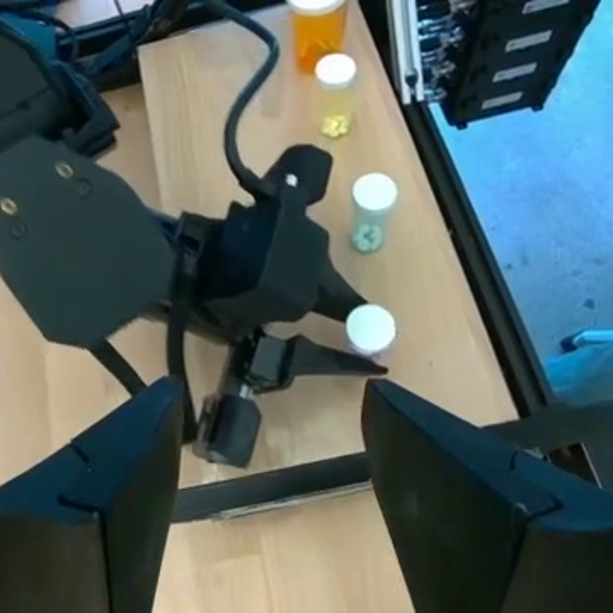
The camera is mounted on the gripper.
true width of the white cap at (368, 324): 1.0 inches.
the small white bottle at (373, 188) distance from lens: 13.2 inches.
